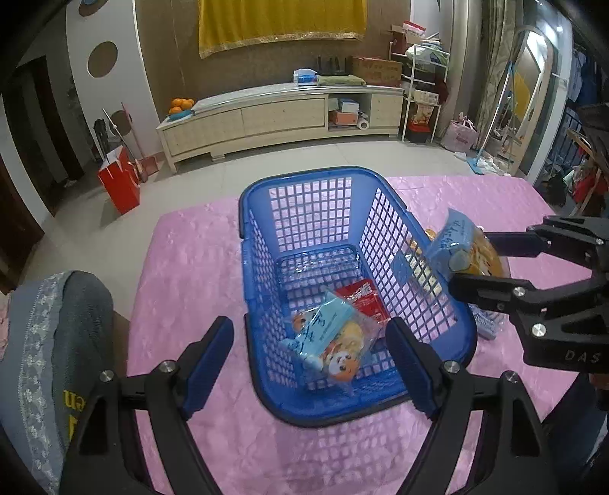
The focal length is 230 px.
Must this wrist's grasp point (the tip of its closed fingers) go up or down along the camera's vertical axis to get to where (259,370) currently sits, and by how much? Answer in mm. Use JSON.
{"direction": "down", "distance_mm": 45}

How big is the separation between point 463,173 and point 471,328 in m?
1.694

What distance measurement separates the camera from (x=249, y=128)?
1.335 m

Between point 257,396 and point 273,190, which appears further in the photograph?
point 273,190

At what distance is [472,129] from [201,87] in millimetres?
2131

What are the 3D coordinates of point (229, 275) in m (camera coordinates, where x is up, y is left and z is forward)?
(-0.031, 0.121, 0.347)

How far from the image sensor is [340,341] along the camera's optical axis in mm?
214

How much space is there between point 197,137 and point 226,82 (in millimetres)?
522

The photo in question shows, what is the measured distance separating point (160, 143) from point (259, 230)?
6.205 ft

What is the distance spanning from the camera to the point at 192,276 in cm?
34.7

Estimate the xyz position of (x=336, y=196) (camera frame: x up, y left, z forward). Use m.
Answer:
(0.081, -0.040, 0.315)

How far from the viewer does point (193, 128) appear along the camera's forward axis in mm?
1216

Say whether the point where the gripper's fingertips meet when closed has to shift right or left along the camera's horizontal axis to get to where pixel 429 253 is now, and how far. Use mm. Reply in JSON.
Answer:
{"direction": "right", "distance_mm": 71}

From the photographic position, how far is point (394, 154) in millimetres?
1446

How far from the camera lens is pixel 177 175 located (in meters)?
1.393

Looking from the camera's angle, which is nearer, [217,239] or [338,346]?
[338,346]

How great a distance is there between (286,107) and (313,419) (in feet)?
5.157

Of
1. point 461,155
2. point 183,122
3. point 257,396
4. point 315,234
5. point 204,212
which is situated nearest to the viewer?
point 257,396

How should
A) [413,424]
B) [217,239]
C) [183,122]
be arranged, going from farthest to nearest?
[183,122]
[217,239]
[413,424]

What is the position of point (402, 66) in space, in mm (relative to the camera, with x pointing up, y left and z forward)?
(1392, -697, 1185)

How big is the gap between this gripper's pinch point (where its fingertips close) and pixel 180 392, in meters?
0.082

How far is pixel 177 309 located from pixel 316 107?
1487mm

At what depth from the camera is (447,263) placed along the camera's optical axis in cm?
11.7

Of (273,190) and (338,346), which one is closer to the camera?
(338,346)

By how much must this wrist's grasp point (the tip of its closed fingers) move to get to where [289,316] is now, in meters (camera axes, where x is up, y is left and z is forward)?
(-0.047, 0.024, 0.174)

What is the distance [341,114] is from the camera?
1.400 m

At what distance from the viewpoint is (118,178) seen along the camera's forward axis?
1011mm
